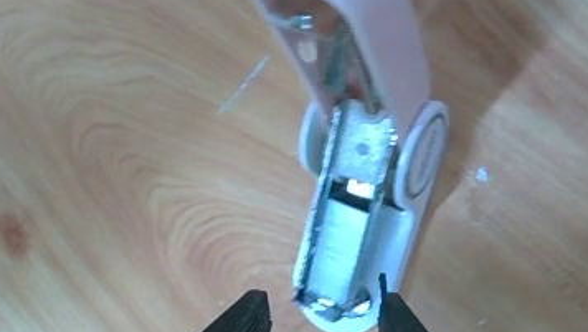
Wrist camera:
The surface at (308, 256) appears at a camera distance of 17.8 cm.
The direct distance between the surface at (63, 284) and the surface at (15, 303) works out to 2.4 cm.
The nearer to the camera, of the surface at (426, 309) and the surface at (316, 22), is the surface at (316, 22).
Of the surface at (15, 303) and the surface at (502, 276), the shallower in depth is the surface at (502, 276).
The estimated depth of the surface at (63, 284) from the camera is 23.9 cm.
